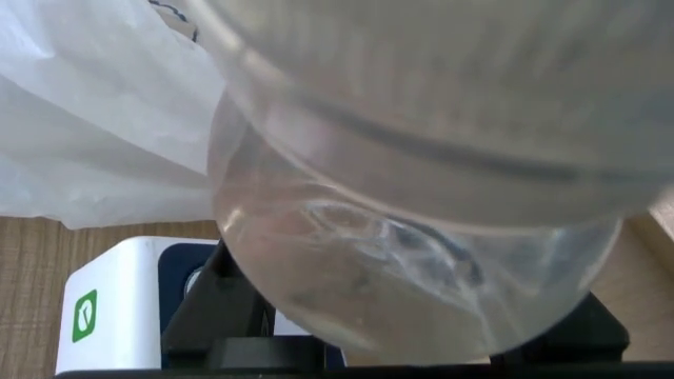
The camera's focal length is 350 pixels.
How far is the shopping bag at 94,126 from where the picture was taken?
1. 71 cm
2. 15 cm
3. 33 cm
2
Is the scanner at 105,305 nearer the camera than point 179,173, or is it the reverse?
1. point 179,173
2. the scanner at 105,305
2
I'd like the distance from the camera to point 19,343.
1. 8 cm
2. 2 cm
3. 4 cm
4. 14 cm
4
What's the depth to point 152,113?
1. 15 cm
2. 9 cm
1
